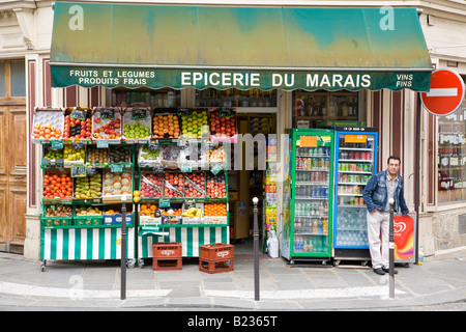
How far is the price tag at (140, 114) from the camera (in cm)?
936.7
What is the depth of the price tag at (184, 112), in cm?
948.0
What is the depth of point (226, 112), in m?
9.531
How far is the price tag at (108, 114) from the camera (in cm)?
928.9
